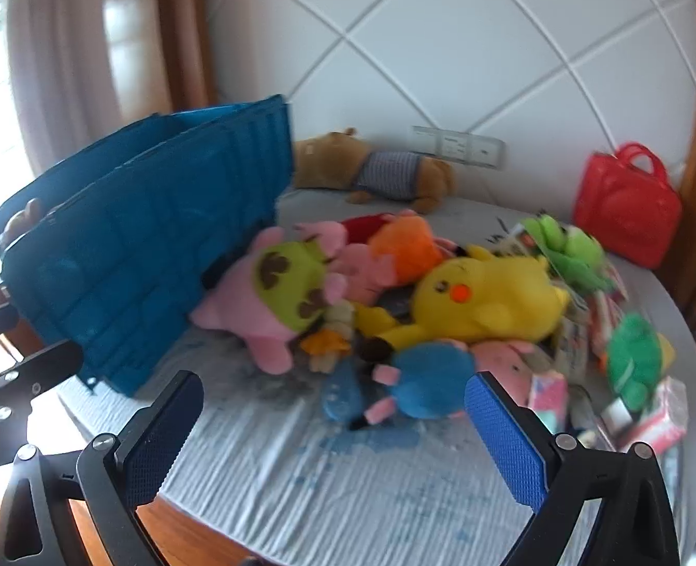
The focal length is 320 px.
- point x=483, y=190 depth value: 830mm.
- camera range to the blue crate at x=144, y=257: 325mm.
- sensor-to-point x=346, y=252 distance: 513mm.
